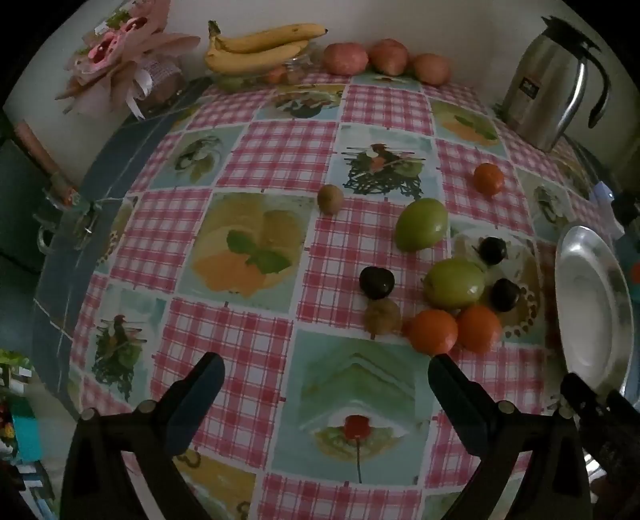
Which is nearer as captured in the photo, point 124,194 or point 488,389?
point 488,389

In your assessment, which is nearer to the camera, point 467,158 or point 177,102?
point 467,158

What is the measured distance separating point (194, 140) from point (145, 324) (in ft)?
0.86

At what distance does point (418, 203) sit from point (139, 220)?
31.4 cm

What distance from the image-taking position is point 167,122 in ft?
1.03

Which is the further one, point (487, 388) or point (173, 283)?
point (173, 283)

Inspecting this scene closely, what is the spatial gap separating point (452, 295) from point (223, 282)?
0.19 metres

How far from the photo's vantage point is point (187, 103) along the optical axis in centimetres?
33.0

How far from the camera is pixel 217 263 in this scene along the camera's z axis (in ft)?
0.69

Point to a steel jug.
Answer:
(556,84)

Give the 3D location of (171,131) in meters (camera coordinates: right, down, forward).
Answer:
(-0.256, -0.251, 0.296)

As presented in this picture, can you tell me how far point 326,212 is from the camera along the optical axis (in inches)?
8.42

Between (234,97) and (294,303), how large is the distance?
1.228ft

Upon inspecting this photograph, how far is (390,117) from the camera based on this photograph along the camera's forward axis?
265 mm

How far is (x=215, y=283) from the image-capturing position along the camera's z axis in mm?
204

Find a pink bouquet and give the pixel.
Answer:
[120, 60]

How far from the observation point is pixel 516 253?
19.7cm

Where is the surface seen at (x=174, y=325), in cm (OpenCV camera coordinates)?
(-13.6, 4.0, 19.1)

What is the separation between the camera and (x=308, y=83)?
0.31m
